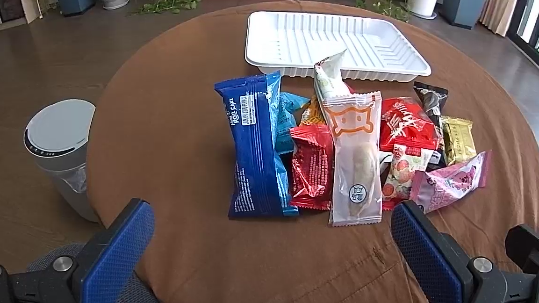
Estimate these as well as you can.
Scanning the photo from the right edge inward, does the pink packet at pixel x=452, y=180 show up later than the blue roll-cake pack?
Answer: no
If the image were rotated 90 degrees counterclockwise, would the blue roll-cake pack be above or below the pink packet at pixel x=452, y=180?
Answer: below
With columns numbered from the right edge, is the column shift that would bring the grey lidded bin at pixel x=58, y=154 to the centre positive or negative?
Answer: negative
